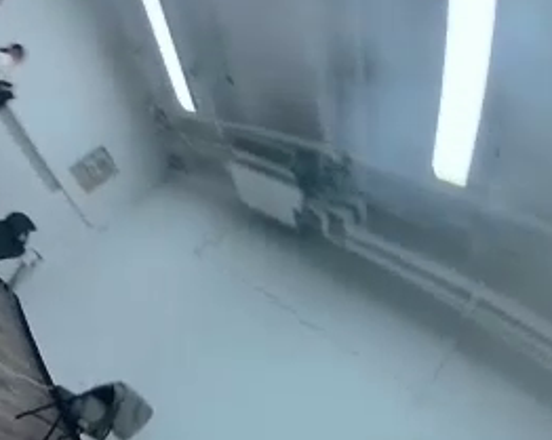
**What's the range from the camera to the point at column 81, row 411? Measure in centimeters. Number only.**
187.5

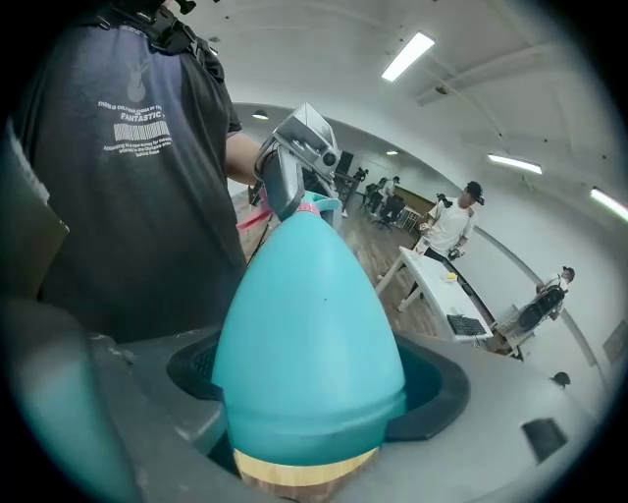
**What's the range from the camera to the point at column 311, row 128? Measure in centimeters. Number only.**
17.2

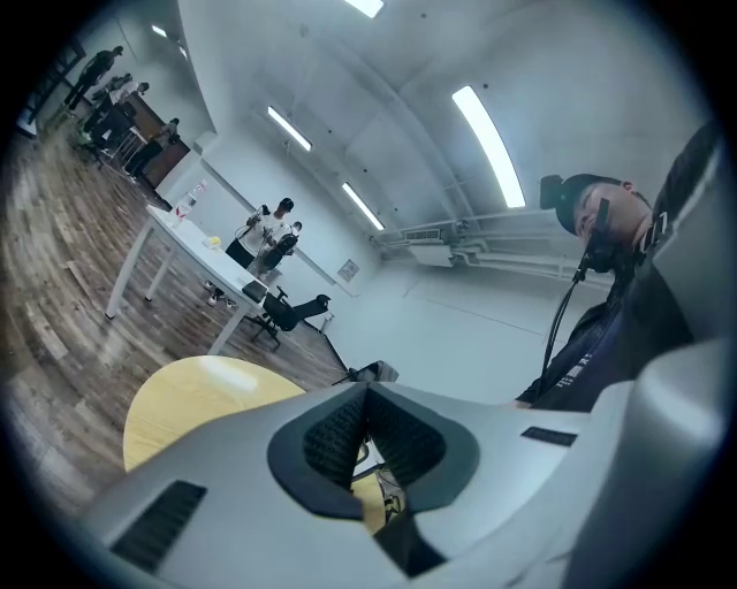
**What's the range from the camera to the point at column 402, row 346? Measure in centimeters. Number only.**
326.7

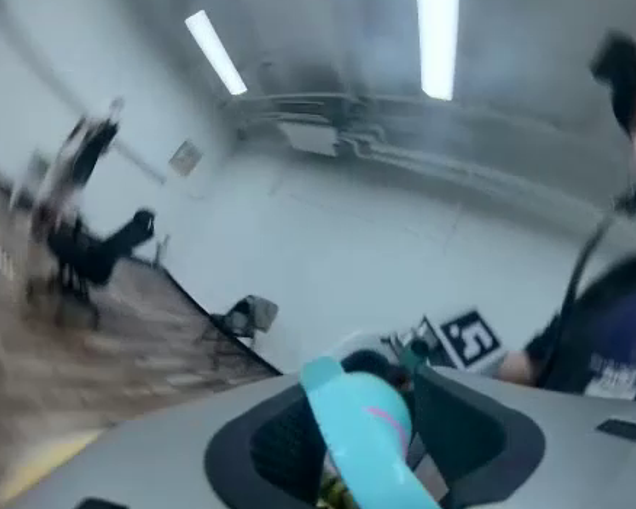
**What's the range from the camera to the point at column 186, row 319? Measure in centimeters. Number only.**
312.0

